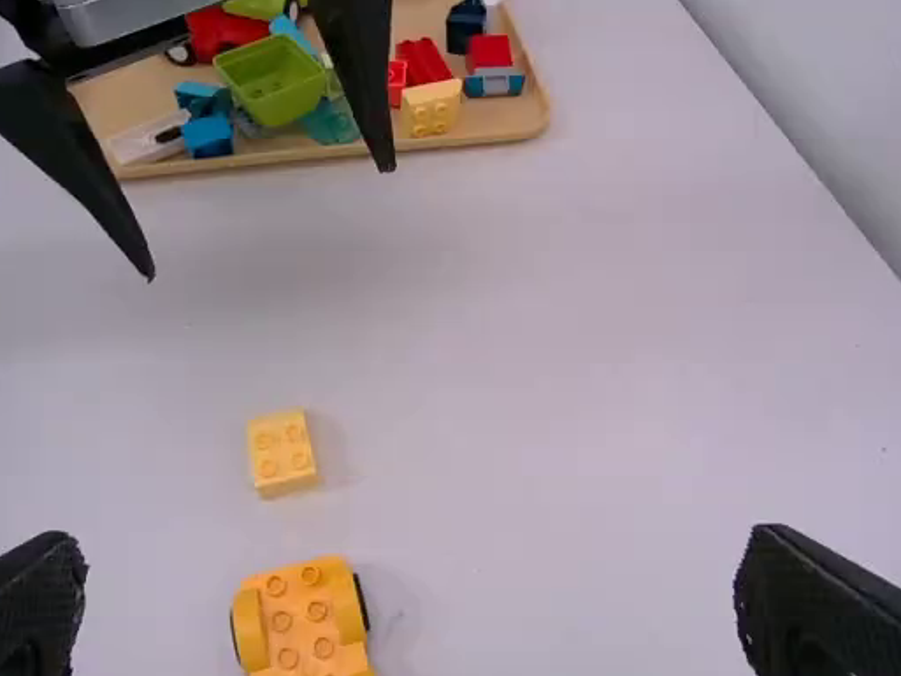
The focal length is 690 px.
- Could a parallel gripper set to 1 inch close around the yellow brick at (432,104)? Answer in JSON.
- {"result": false}
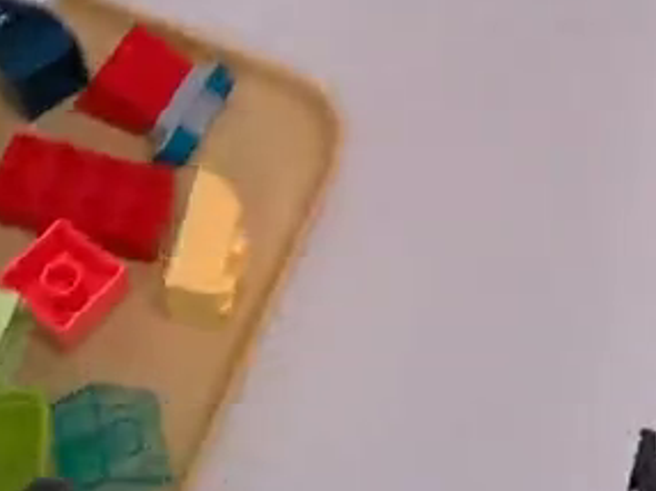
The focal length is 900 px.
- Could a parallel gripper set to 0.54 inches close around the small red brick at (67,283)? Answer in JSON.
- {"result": false}
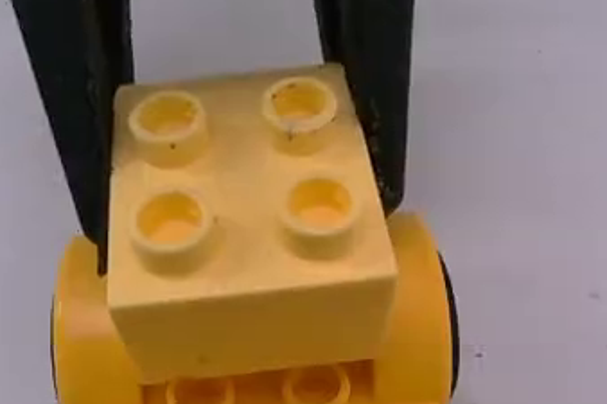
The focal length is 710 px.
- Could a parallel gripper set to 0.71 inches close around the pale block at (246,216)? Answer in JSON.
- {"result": false}
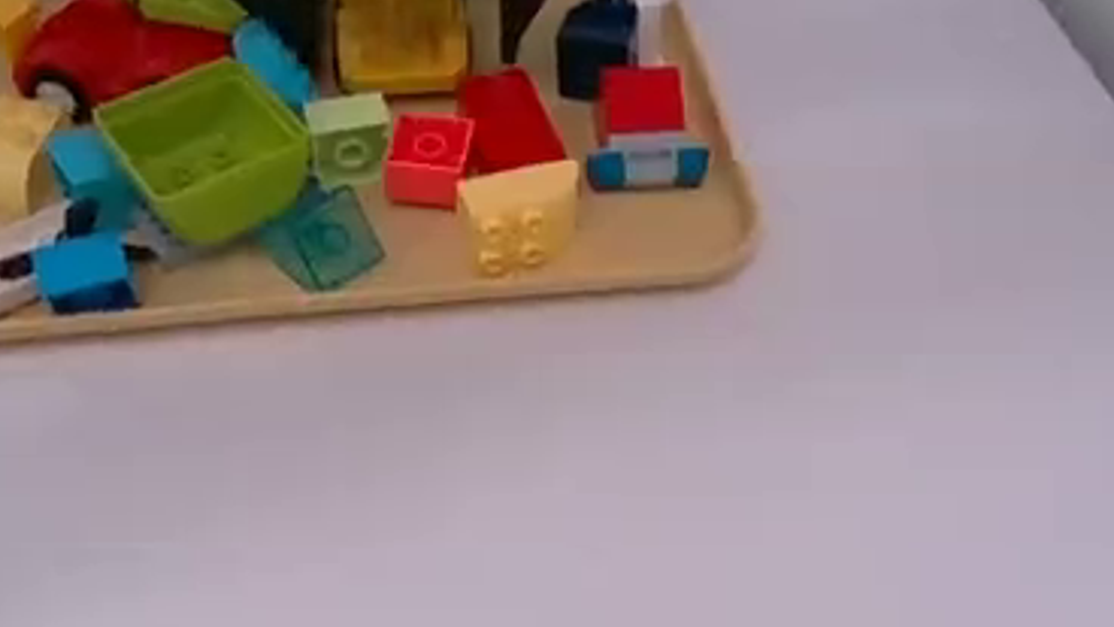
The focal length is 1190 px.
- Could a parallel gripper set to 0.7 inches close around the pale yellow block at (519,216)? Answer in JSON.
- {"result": false}
